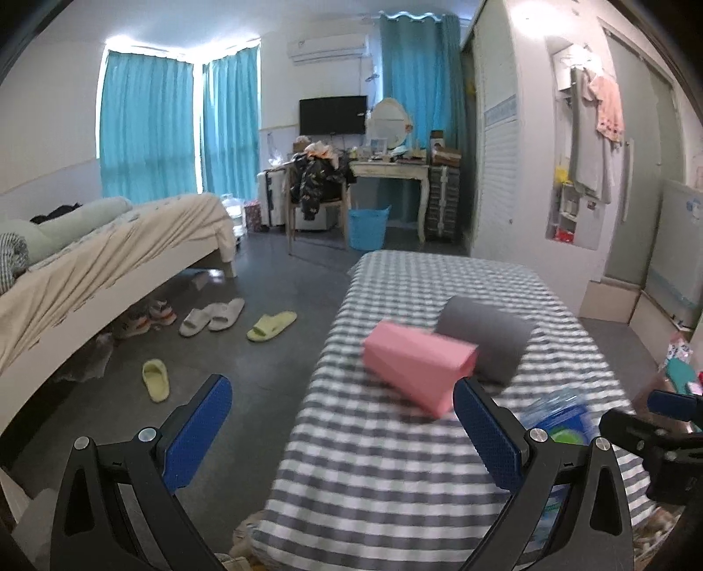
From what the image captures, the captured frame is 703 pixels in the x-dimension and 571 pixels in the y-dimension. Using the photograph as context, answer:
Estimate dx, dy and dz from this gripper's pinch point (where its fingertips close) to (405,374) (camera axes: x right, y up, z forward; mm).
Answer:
(55, -27, 89)

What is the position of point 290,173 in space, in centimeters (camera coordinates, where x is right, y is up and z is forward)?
(-36.8, 91.6, 175.6)

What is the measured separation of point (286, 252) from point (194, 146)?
91.07 inches

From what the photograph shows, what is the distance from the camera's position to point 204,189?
10.432 feet

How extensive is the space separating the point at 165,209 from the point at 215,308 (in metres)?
0.588

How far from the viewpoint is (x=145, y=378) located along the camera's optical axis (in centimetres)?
84.3

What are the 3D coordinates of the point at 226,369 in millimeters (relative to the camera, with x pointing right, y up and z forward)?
(-450, -267, 972)

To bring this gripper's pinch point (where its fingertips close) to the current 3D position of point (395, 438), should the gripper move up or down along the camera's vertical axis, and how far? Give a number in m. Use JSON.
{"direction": "down", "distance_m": 0.079}

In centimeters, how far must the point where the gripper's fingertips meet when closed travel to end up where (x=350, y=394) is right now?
13.1

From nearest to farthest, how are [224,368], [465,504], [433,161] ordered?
1. [465,504]
2. [224,368]
3. [433,161]

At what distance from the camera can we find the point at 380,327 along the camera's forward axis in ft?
0.844

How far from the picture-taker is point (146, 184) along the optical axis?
2.229 m

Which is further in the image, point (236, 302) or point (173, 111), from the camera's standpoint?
point (173, 111)

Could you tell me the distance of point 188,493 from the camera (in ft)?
1.723

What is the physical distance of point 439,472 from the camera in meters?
0.170

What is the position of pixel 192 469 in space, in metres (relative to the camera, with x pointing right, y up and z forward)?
(-0.049, -0.055, 0.066)

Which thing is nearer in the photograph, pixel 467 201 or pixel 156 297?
pixel 156 297

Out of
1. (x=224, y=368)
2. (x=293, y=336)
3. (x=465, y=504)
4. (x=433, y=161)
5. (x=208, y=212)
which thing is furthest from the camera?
(x=433, y=161)

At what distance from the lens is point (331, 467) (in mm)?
182

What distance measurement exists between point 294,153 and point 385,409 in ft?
8.781

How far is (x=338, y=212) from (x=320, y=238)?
0.434 m

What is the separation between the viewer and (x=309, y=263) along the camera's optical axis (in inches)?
75.46

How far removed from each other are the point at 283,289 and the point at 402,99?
2.226 meters

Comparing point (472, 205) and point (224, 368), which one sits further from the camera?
point (472, 205)

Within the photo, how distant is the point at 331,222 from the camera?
104.22 inches

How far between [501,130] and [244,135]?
2864 millimetres

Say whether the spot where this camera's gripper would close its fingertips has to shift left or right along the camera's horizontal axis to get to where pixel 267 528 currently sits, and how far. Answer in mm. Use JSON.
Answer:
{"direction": "left", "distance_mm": 51}
